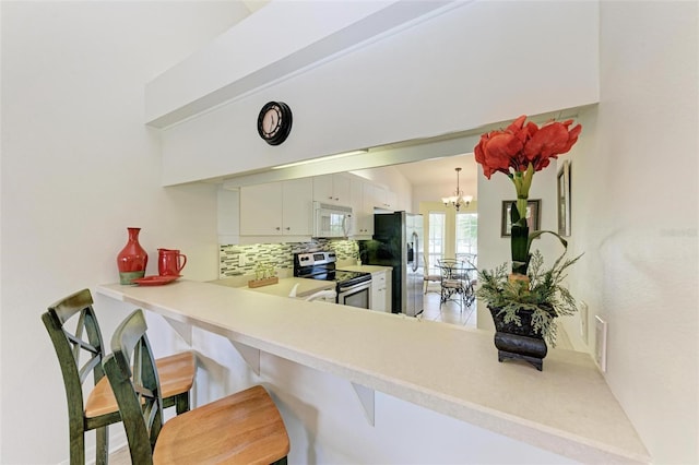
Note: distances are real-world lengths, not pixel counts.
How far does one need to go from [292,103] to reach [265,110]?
18cm

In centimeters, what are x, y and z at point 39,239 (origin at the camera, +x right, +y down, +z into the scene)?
(-188, 4, 174)

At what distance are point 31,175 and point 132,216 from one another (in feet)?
1.85

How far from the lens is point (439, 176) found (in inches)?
222

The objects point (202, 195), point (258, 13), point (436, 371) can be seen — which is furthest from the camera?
point (202, 195)

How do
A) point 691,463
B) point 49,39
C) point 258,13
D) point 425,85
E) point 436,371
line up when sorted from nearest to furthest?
point 691,463, point 436,371, point 425,85, point 258,13, point 49,39

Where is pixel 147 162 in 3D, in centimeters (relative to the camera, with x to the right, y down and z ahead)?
(-157, -55, 222)

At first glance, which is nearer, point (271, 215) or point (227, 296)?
point (227, 296)

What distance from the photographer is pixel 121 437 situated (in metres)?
2.08

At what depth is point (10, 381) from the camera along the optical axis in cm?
167

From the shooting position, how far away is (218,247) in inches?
106

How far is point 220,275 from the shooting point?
2.71m

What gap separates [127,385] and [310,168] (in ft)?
4.15

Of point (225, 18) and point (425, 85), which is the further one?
point (225, 18)

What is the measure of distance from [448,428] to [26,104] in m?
2.74

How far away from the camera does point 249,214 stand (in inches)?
103

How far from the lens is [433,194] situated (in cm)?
647

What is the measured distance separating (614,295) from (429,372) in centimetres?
45

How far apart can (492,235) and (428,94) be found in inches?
66.7

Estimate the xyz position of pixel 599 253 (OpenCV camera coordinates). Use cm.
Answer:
(65, 6, 74)

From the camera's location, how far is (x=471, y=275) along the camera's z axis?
5750mm

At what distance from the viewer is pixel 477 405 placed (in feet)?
1.94

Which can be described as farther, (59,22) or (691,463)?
(59,22)
